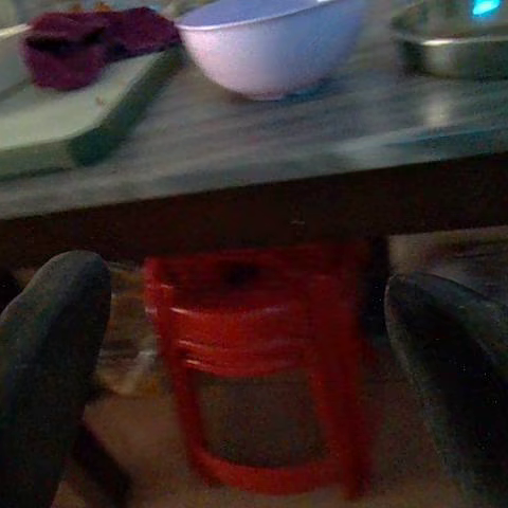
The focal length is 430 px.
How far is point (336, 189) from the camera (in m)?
0.259
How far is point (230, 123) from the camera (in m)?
0.313
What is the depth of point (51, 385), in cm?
6.8
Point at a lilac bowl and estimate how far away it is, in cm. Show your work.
Location: (272, 42)
Endpoints: (186, 49), (351, 49)
Apparent size = 351 - 186 = 165 px
True size ~ 11.2 cm
Distance = focal length * true size / apparent size = 430 * 11.2 / 165 = 29.2 cm
